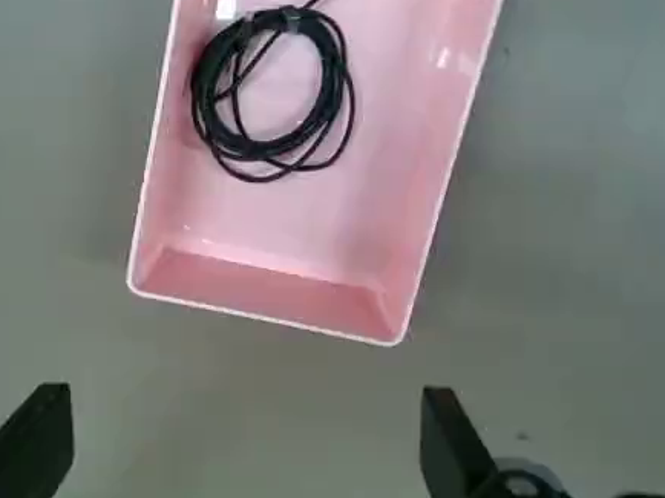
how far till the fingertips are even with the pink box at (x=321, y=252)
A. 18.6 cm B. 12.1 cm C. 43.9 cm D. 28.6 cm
C
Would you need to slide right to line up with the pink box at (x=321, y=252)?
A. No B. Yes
B
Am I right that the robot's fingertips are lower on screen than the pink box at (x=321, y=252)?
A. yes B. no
A
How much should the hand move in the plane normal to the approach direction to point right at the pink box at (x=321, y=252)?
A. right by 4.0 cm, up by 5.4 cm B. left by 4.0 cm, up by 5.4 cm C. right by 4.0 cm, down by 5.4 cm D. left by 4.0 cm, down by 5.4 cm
C
